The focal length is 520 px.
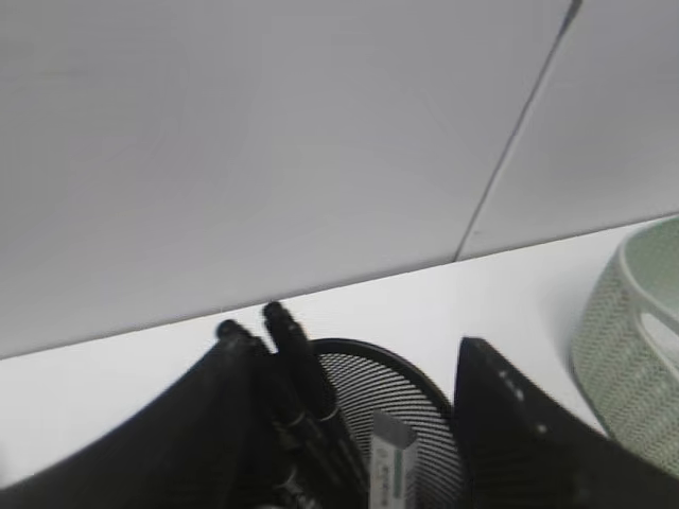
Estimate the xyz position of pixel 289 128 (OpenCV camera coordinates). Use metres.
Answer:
(-0.022, -0.047, 0.229)

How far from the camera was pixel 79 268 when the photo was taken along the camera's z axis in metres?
0.237

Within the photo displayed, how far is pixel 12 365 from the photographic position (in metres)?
0.265

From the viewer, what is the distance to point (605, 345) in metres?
0.276

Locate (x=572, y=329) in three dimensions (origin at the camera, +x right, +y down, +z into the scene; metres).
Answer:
(0.153, 0.061, 0.345)

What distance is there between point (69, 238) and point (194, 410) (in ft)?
0.549

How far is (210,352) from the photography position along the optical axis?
10.8 centimetres

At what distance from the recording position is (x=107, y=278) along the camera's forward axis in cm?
24.8

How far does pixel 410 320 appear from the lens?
1.070ft

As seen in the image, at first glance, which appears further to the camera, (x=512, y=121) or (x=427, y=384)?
(x=512, y=121)

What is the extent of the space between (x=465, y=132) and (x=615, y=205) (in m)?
0.197

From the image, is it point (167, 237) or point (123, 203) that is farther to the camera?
point (167, 237)

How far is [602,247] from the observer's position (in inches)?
16.24

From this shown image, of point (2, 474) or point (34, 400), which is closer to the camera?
point (2, 474)

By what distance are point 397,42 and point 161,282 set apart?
0.529 ft

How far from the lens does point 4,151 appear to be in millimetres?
185

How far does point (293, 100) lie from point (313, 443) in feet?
0.442

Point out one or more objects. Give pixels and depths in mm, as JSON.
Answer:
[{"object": "eraser", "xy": [392, 468], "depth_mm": 173}, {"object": "pen holder", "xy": [425, 387], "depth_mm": 188}]
